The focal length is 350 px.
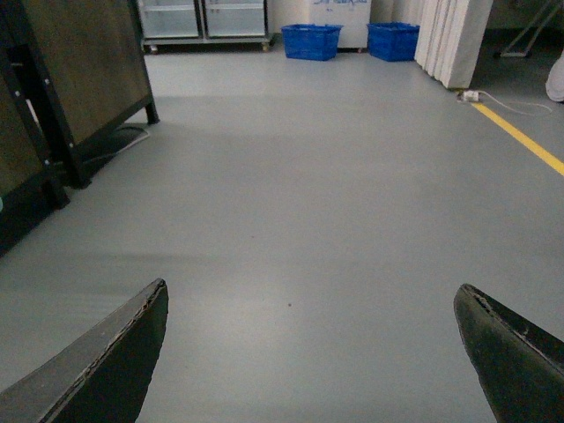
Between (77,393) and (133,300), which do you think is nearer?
(77,393)

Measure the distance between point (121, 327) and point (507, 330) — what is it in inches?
3.39

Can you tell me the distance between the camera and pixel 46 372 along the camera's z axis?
0.065 m

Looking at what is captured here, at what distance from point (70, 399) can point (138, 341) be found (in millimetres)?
21

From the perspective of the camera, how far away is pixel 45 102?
108.9cm

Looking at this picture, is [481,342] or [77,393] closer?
[77,393]

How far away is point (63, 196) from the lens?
1.159 m

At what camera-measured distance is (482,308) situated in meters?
0.087

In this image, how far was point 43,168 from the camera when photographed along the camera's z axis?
1.085m

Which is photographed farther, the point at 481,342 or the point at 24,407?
the point at 481,342

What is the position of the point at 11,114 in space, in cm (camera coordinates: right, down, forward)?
(-74.7, -28.0, 95.7)

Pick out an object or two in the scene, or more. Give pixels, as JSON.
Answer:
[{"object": "dark cabinet", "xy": [80, 71]}]

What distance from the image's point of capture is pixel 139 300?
8.5cm

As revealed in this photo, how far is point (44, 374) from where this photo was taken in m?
0.065

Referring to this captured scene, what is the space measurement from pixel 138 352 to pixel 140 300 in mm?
12

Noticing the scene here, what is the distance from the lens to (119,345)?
73 millimetres

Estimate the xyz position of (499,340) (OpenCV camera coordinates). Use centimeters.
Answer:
(5.1, 2.9, 8.1)
